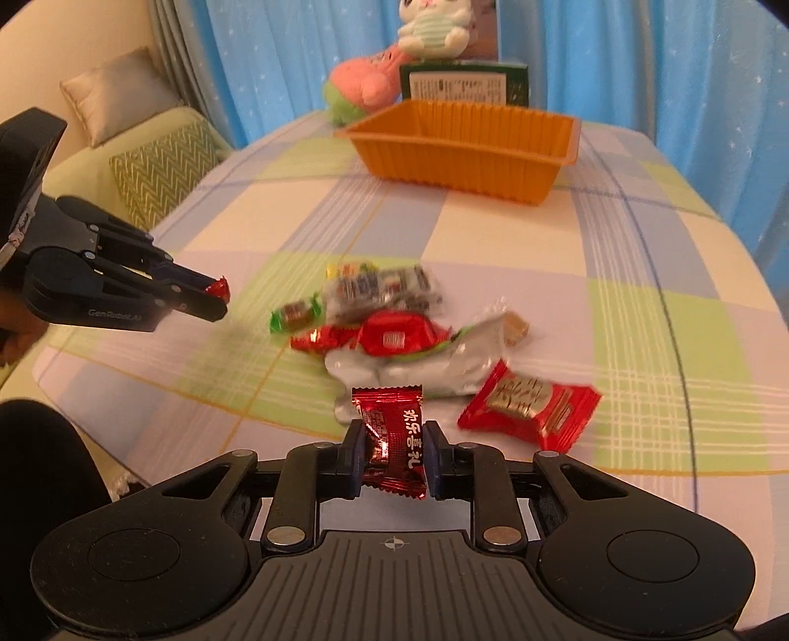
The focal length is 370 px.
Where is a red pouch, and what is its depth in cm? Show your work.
Position in the image: (390, 412)
Endpoints: (386, 388), (392, 492)
Size in pixels = √((392 - 386)² + (492 - 388)²) = 104 px
Real size ≈ 3.6 cm
Distance from the camera = focal length × real size / size in pixels = 370 × 3.6 / 104 = 12.8 cm
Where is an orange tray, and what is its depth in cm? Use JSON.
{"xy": [491, 150], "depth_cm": 30.7}
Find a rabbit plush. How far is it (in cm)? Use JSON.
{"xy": [434, 32], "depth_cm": 42.9}
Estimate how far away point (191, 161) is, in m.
1.061
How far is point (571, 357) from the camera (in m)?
0.231
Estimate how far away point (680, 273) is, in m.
0.272
